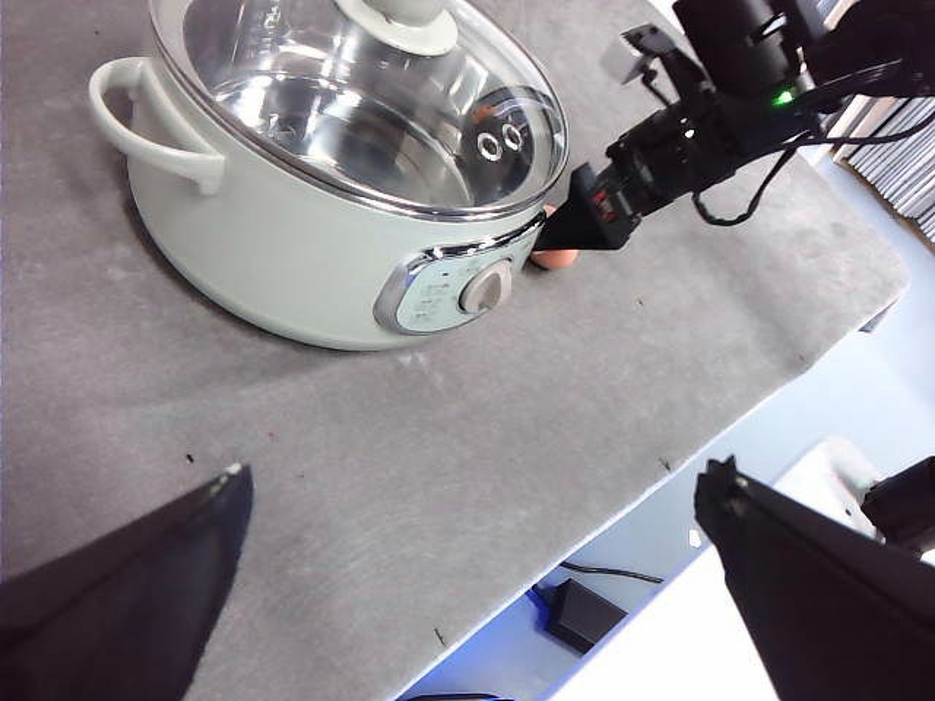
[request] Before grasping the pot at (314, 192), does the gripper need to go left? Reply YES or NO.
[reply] YES.
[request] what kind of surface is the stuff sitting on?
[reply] a grey tabletop
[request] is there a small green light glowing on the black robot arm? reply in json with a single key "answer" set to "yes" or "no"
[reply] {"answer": "yes"}
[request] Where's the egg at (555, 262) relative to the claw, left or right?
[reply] right
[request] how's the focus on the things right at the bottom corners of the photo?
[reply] the dark shapes in the bottom corners are blurry and out of focus.
